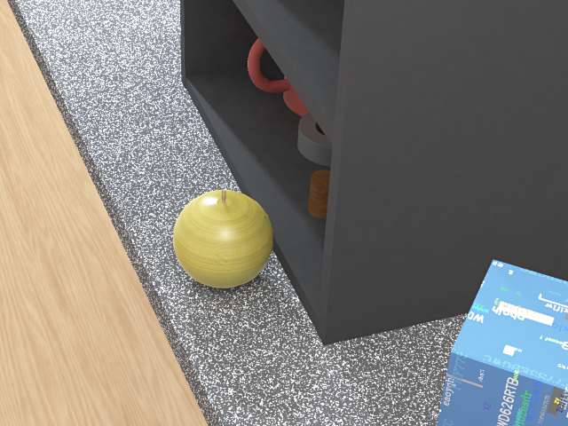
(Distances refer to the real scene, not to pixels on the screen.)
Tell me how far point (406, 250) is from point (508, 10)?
16.9 cm

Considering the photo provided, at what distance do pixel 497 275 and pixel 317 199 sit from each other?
1.053 feet

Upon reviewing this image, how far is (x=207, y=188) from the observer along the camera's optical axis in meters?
0.852

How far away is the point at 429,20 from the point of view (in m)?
0.590

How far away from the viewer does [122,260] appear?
2.115m

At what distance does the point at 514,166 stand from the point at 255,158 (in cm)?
25.2

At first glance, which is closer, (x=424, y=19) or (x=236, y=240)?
(x=424, y=19)

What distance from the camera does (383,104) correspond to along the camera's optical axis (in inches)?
24.15

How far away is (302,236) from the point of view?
788mm

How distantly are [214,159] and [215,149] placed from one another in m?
0.014

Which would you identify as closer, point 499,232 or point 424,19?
point 424,19

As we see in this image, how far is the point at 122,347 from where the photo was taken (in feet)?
6.316

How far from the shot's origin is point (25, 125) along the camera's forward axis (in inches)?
97.66

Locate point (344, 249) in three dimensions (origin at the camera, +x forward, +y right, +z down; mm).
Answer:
(671, 38, 23)

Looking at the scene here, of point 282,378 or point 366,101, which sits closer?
point 366,101

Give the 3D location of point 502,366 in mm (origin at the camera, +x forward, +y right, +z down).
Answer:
(441, 89, 63)

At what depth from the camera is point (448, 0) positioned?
58.6 centimetres

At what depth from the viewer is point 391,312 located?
2.366 feet

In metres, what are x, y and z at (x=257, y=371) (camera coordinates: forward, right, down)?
(0.696, -0.017, 0.102)

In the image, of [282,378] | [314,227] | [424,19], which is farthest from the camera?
[314,227]

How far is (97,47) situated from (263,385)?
460 millimetres

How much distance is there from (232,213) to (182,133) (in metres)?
0.206

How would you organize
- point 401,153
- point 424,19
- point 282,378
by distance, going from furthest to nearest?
point 282,378
point 401,153
point 424,19
